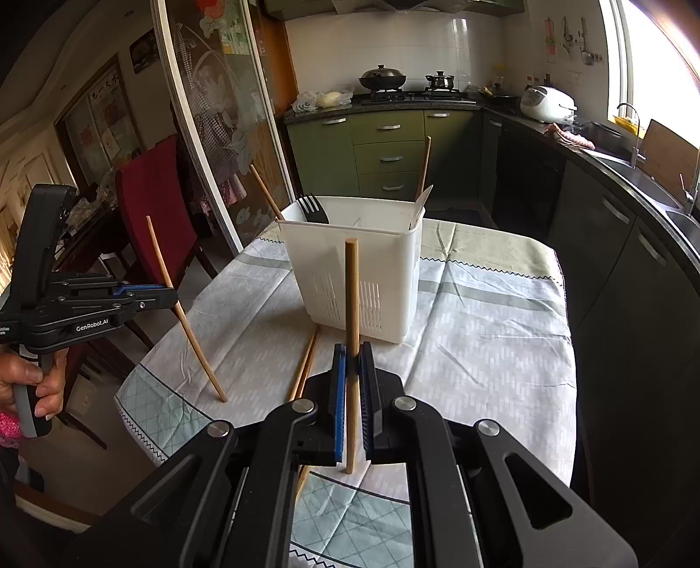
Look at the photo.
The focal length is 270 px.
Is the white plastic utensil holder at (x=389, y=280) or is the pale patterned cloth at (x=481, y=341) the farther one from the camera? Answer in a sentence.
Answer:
Of the white plastic utensil holder at (x=389, y=280) and the pale patterned cloth at (x=481, y=341), the more distant from the viewpoint is the pale patterned cloth.
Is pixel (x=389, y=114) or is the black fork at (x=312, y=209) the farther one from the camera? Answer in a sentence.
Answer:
Of pixel (x=389, y=114) and the black fork at (x=312, y=209), the more distant from the viewpoint is pixel (x=389, y=114).
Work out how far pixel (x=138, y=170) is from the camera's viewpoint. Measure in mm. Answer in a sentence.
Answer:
The depth of pixel (x=138, y=170) is 687 millimetres.
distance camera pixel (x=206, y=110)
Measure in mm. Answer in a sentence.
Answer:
The depth of pixel (x=206, y=110) is 727 millimetres.
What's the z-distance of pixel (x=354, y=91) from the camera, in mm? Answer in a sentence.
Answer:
The distance between the lens and pixel (x=354, y=91) is 1697 millimetres.
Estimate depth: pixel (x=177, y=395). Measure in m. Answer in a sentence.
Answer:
Pixel (x=177, y=395) lies at roughly 0.309 metres from the camera.
